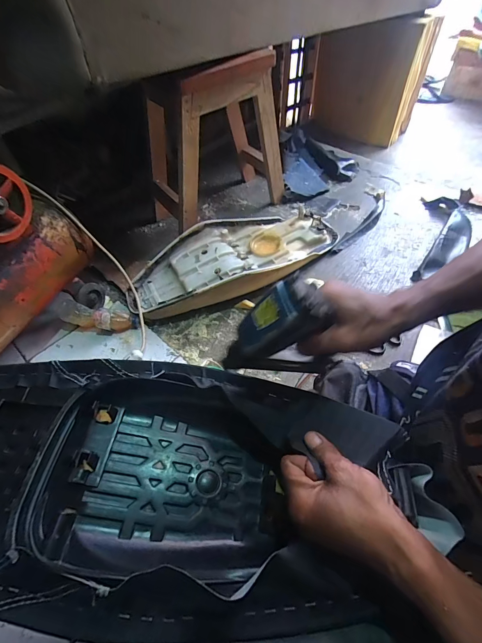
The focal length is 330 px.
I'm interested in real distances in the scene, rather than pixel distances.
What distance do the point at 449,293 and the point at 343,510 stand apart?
229 mm

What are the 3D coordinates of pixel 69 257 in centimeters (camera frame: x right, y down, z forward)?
(-43.0, -16.0, 81.5)

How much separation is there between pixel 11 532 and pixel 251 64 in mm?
1035

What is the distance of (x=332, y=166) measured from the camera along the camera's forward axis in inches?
50.53

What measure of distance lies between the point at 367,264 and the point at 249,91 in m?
0.594

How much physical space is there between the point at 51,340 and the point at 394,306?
0.867 metres

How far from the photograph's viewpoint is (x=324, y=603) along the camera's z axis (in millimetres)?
278

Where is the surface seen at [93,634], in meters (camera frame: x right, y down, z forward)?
(-0.125, 0.266, 0.277)

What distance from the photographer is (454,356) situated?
362 millimetres

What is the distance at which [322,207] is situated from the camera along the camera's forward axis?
1190 mm

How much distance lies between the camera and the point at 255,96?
0.910 metres

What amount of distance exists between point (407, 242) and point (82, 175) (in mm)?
1218

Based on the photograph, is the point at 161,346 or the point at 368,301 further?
the point at 161,346

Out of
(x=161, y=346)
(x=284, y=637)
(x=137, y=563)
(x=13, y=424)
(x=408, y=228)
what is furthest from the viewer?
(x=408, y=228)

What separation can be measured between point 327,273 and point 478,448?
0.767m

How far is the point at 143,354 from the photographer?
0.834 metres

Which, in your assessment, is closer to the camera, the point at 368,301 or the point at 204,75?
the point at 368,301

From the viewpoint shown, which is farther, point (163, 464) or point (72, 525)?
point (163, 464)

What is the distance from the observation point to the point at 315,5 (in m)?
0.919

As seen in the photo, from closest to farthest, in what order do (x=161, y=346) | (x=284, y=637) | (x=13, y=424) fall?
(x=284, y=637)
(x=13, y=424)
(x=161, y=346)

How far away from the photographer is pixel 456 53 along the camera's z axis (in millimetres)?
1769

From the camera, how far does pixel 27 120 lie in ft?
3.190

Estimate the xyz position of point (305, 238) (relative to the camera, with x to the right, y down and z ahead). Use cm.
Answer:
(20.0, -25.7, 101.3)
